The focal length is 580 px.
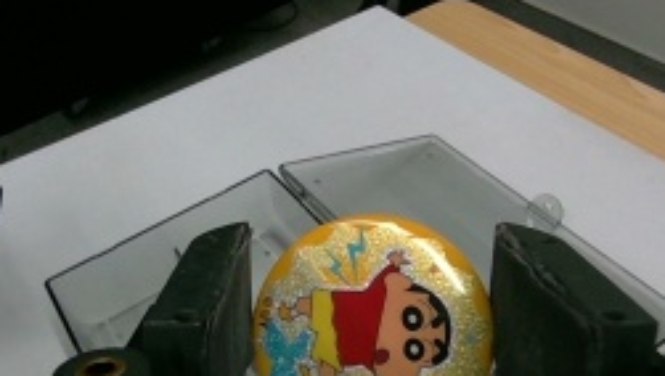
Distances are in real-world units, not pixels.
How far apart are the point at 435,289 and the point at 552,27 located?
1.589 m

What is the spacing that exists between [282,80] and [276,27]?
1.354m

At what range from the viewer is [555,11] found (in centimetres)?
154.4

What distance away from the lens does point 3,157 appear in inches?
52.35

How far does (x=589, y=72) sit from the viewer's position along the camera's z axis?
1.530 feet

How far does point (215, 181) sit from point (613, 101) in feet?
0.977

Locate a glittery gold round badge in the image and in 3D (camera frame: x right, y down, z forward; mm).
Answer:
(372, 334), at (6, 22, 84)

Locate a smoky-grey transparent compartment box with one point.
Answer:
[464, 199]

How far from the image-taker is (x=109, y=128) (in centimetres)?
40.9

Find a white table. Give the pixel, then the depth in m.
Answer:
(91, 197), 0.359 m

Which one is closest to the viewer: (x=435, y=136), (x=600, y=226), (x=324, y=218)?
(x=324, y=218)

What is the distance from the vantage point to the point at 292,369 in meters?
0.085

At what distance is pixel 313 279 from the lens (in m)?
0.088

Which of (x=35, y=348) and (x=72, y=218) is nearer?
(x=35, y=348)

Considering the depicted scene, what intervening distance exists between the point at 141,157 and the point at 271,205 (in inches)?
4.71

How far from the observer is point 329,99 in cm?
42.2

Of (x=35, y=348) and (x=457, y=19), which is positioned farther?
(x=457, y=19)

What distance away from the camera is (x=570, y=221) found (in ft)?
1.070

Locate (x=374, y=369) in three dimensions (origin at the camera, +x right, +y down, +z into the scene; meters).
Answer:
(0.006, 0.027, 0.083)

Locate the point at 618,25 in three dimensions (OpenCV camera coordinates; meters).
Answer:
(0.697, -0.395, 1.441)
